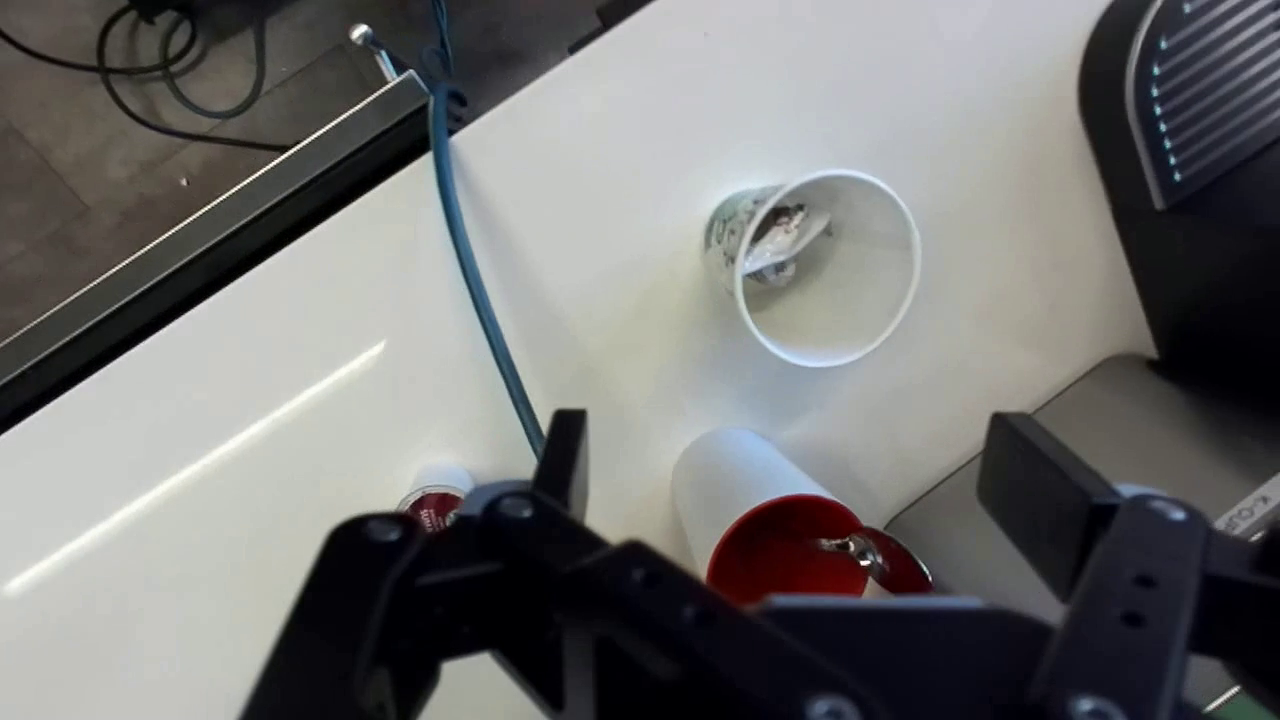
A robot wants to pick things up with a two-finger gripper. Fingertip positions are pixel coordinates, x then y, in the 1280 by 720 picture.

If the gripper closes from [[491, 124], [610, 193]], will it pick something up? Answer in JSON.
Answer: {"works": false, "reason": "misses"}

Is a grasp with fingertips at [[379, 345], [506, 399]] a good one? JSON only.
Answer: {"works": false, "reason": "finger_hits_object"}

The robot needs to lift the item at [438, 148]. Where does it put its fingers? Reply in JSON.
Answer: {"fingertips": [[450, 289], [505, 272]]}

